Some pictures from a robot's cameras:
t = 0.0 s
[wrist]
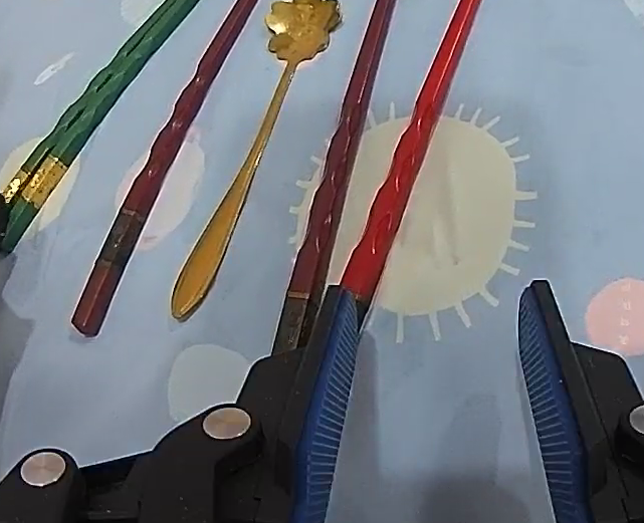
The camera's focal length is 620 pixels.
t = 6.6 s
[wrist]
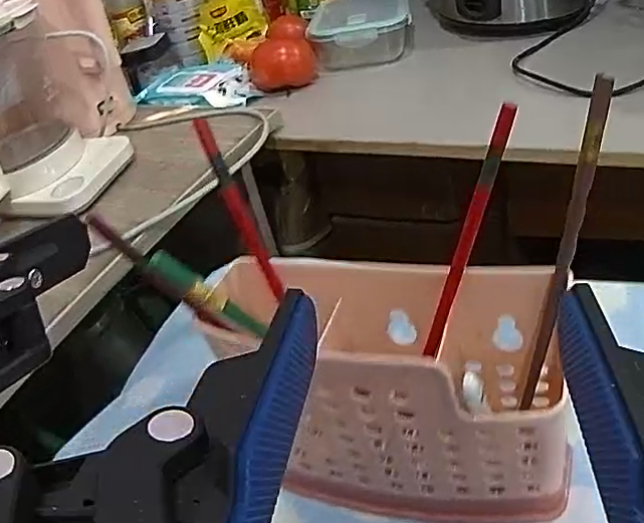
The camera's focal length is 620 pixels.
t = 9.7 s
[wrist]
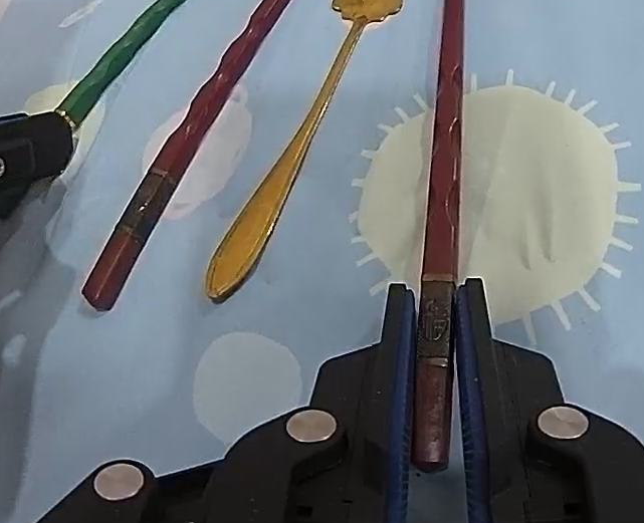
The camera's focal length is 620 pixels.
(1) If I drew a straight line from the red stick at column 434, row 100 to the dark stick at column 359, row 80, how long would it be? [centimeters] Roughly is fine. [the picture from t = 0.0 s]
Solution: 3 cm
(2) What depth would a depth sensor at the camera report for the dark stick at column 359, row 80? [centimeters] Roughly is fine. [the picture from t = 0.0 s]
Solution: 19 cm
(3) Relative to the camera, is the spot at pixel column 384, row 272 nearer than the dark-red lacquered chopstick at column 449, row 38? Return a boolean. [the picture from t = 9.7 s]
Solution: true
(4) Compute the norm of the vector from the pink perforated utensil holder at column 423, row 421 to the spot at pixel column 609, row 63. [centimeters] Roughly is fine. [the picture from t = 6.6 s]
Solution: 61 cm
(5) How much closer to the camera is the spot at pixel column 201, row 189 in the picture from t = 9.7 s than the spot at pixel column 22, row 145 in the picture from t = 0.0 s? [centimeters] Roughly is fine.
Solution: 7 cm
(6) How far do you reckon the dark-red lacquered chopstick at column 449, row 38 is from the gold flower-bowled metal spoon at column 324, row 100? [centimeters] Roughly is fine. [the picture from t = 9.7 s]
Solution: 4 cm
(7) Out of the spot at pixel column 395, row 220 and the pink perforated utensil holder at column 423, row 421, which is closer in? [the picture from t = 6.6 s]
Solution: the pink perforated utensil holder at column 423, row 421
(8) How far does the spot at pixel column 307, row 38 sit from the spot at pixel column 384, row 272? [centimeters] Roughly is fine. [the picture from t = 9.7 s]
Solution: 8 cm
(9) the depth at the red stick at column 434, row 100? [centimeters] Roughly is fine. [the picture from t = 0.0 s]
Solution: 17 cm
